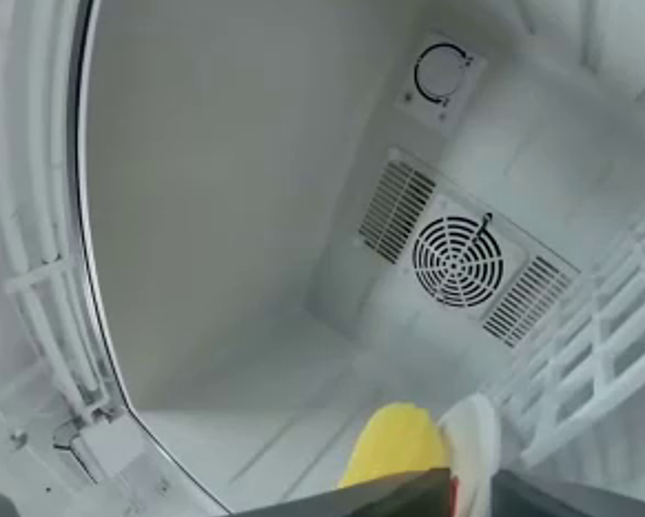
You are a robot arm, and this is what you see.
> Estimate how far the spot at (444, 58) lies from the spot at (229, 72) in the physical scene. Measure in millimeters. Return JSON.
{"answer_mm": 149}
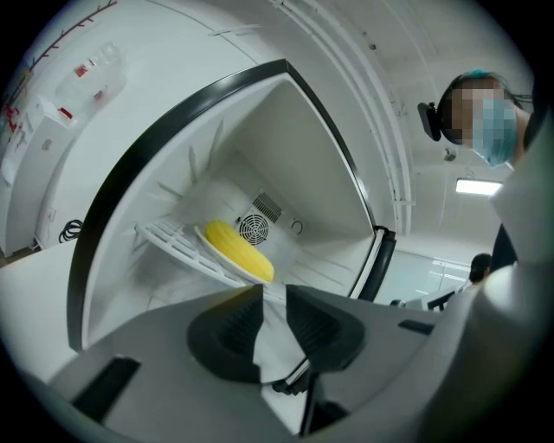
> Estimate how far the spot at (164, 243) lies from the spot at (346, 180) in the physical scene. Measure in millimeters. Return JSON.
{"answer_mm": 264}
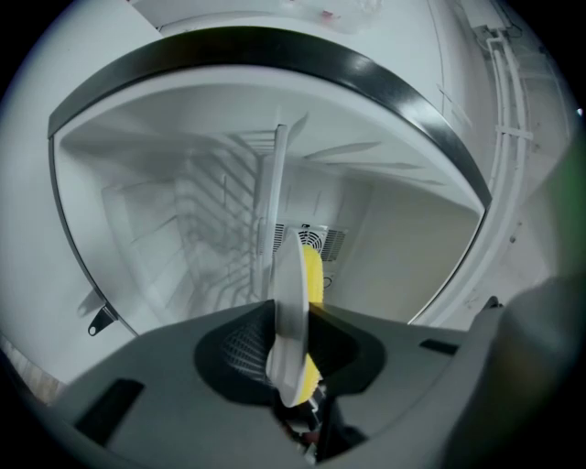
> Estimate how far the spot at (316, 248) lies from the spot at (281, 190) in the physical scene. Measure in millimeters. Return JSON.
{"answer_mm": 147}
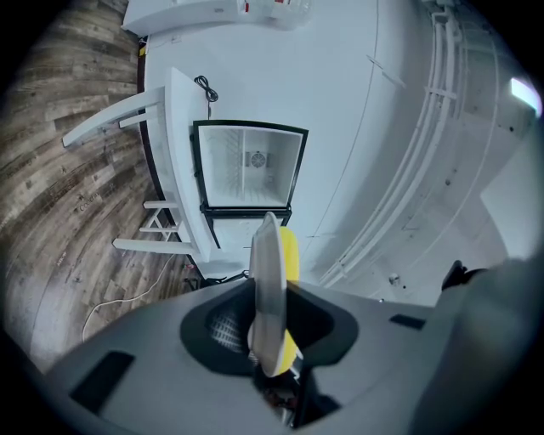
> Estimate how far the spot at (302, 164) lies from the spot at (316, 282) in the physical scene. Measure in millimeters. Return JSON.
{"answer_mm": 2496}
